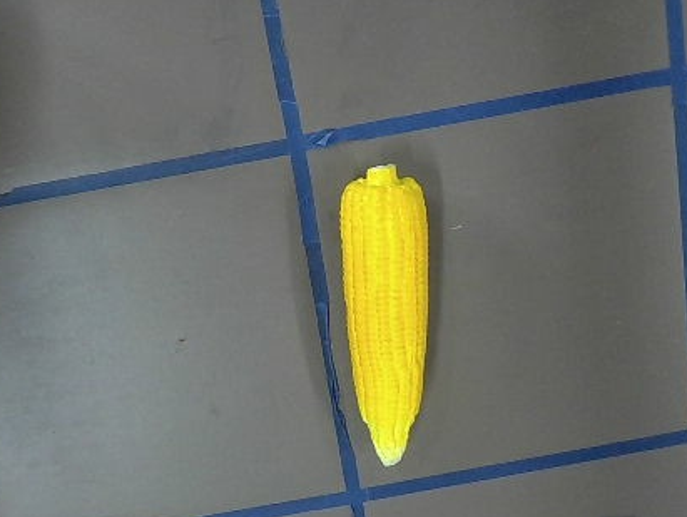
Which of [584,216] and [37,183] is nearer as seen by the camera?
[37,183]

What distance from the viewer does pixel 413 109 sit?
0.48 meters

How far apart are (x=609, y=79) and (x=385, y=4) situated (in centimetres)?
14.5

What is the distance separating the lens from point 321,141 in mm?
475

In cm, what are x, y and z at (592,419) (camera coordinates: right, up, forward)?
(16.7, -10.8, 53.1)

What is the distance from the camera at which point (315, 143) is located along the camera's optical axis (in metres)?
0.47

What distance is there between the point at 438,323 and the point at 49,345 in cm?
25.0

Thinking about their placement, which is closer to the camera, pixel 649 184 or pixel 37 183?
pixel 37 183

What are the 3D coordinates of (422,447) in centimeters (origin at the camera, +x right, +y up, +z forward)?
(5.2, -12.7, 52.4)

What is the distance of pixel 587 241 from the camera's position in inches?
19.85

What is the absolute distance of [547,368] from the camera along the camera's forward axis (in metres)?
0.52

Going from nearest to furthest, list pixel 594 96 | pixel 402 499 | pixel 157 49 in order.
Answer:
pixel 157 49
pixel 594 96
pixel 402 499

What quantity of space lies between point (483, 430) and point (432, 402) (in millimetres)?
41

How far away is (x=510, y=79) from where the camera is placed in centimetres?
47.8

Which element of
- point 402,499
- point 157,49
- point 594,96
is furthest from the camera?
point 402,499

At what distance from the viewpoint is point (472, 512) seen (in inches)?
21.16

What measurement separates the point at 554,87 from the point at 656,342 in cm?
18.2

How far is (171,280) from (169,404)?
83 mm

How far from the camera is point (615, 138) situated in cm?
49.2

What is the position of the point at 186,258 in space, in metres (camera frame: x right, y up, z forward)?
(-0.099, 0.000, 0.482)

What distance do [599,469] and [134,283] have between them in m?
0.34

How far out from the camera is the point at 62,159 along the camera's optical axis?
462mm
